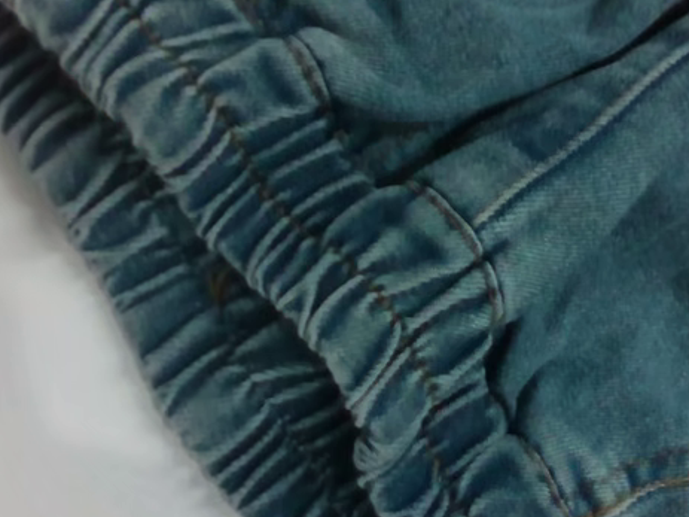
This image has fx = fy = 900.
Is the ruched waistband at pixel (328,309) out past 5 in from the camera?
yes

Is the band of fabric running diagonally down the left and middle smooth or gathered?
Gathered and wrinkled

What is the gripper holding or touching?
No gripper is visible, so nothing can be seen being held or touched.

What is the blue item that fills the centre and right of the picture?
A denim garment

